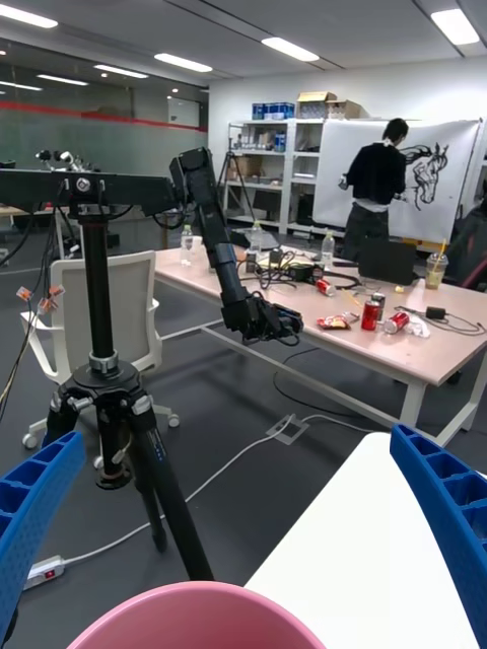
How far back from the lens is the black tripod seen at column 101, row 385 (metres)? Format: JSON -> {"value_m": 0.61}
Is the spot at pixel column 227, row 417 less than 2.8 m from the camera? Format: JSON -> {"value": true}
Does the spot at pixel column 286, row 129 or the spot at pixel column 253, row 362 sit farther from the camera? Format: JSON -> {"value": "spot at pixel column 286, row 129"}
